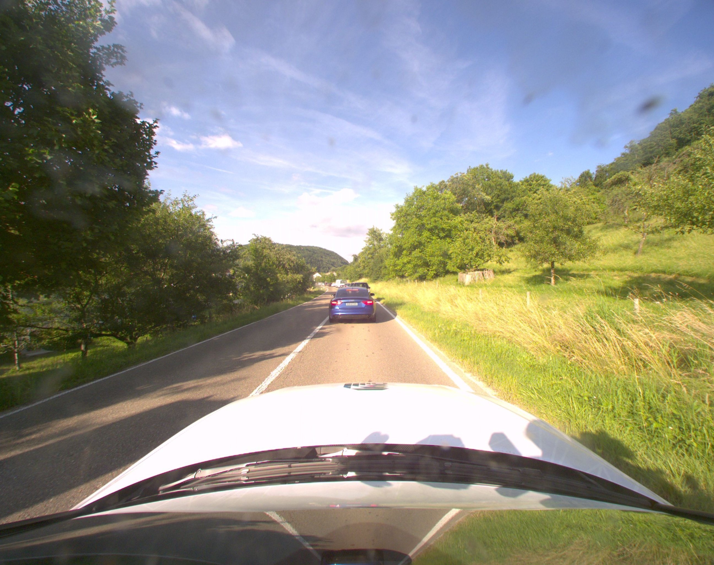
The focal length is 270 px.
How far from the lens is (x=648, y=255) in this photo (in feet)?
53.0

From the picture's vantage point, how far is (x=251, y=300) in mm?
19384

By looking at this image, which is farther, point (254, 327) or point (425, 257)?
point (425, 257)

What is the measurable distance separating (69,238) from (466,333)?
27.7 ft

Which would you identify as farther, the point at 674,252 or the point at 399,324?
the point at 674,252

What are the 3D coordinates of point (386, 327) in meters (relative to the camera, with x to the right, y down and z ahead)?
(0.86, 1.56, 9.22)

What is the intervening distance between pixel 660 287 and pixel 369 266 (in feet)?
176

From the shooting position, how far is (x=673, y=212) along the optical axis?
664 centimetres

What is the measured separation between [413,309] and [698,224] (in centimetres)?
909

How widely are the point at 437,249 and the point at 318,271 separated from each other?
18.2 metres

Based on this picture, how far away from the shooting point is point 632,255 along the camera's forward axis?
58.4ft

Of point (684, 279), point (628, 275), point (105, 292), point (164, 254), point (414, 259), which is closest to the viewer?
point (105, 292)

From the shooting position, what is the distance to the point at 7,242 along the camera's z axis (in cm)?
482

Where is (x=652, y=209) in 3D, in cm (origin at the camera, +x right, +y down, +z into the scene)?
(763, -184, 701)

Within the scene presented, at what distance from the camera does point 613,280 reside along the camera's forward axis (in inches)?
547

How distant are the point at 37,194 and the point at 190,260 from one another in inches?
190

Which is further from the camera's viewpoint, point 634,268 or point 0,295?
point 634,268

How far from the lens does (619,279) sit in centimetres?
1401

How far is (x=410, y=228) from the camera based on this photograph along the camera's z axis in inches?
1245

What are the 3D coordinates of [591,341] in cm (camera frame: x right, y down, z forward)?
(409, 106, 476)

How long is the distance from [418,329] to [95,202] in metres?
8.10

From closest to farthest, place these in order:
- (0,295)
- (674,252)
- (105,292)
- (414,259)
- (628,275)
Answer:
(0,295), (105,292), (628,275), (674,252), (414,259)

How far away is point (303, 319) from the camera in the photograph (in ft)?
37.6
